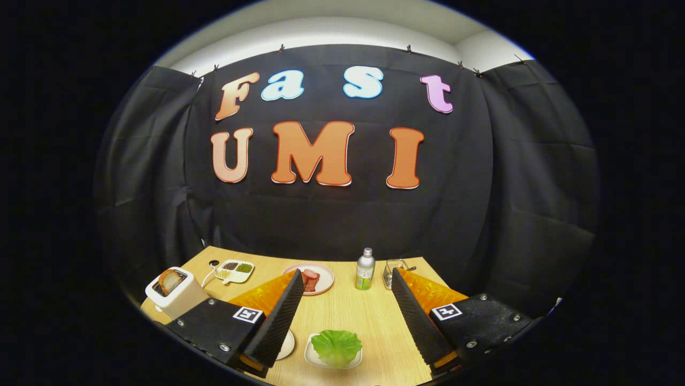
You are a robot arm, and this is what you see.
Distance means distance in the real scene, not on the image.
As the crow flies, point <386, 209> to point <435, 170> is 0.344 m.
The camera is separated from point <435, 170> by 0.801 m.
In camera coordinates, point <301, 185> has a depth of 0.818 m.
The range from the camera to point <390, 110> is 0.742 m.
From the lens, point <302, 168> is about 0.797 m away.
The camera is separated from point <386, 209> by 0.836 m.
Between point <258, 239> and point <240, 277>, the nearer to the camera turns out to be point <240, 277>.
